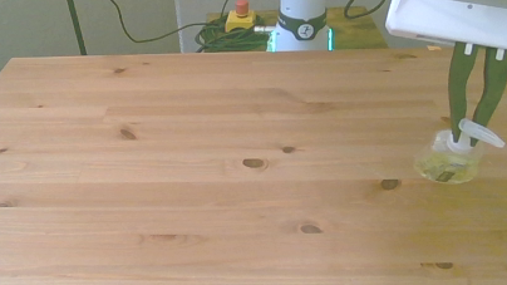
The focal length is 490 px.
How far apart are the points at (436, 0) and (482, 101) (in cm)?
11.0
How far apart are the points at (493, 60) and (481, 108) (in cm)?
4.9
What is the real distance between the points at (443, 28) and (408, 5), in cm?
4.1
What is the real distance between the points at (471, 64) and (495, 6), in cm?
6.1
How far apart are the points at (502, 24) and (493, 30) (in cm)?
1.0
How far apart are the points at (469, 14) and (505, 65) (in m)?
0.061
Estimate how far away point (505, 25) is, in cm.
48.4
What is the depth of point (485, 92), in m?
0.489
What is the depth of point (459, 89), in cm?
49.5
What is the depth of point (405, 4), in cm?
50.9
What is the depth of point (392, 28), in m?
0.528
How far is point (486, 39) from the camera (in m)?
0.489
